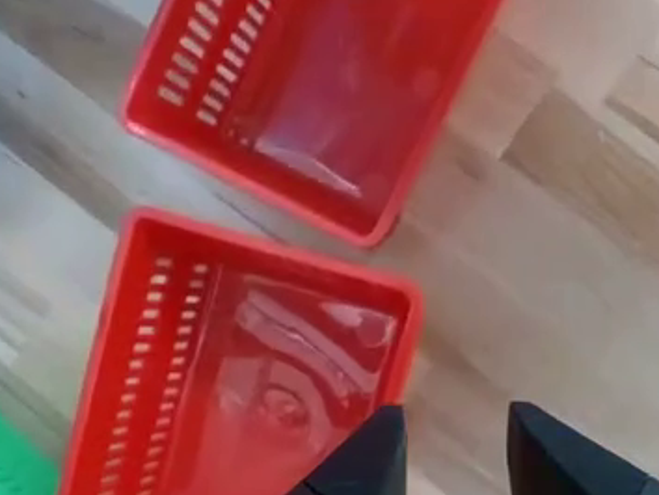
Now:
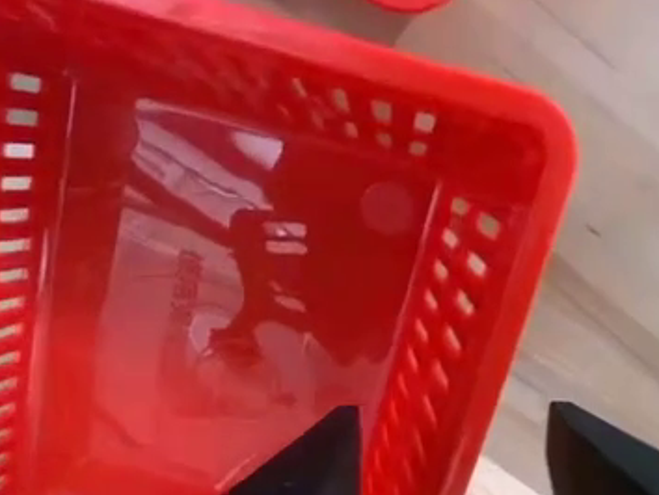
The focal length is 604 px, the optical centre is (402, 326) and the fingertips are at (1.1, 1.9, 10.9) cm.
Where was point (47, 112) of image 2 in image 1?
[207, 282]
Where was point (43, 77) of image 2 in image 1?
[208, 266]
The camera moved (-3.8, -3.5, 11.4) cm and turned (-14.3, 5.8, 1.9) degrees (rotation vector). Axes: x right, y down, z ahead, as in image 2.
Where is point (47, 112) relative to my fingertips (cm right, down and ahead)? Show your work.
Match in image 1: (207, 282)
Lens distortion: small
Corrected for the turn = (207, 282) rotated by (14.3, -5.8, -1.9) degrees = (120, 127)
Parallax in x = 120 − 47 = 73 px
Pixels from centre = 120 − 402 = -282 px
Depth = (focal length × move right − pixels from centre × move ahead) ÷ parallax = (604 × (-3.8) − (-282) × 11.4) ÷ 73 = (-2295.2 − (-3214.8)) ÷ 73 = 919.6 ÷ 73 = 12.6 cm
Right of the camera = (x − centre x) × depth ÷ focal length = (47 − 402) × 12.6 ÷ 604 = -7.4 cm
Down from the camera = (y − centre y) × depth ÷ focal length = (112 − 326) × 12.6 ÷ 604 = -4.5 cm
From the fingertips = (right, down, depth) − fingertips = (-7.4, -4.5, 12.6) − (1.1, 1.9, 10.9) = (-8.5, -6.4, 1.7) cm
Would the fingertips close on that exact spot? no
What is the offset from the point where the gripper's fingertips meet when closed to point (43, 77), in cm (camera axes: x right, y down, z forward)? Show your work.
Match in image 1: (208, 266)
Lens distortion: small
Corrected for the turn = (208, 266) rotated by (14.3, -5.8, -1.9) degrees = (119, 109)
Parallax in x = 119 − 43 = 76 px
Pixels from centre = 119 − 402 = -283 px
Depth = (focal length × move right − pixels from centre × move ahead) ÷ parallax = (604 × (-3.8) − (-283) × 11.4) ÷ 76 = (-2295.2 − (-3226.2)) ÷ 76 = 931 ÷ 76 = 12.2 cm
Right of the camera = (x − centre x) × depth ÷ focal length = (43 − 402) × 12.2 ÷ 604 = -7.3 cm
Down from the camera = (y − centre y) × depth ÷ focal length = (77 − 326) × 12.2 ÷ 604 = -5.0 cm
From the fingertips = (right, down, depth) − fingertips = (-7.3, -5.0, 12.2) − (1.1, 1.9, 10.9) = (-8.4, -6.9, 1.3) cm
Would the fingertips close on that exact spot? no
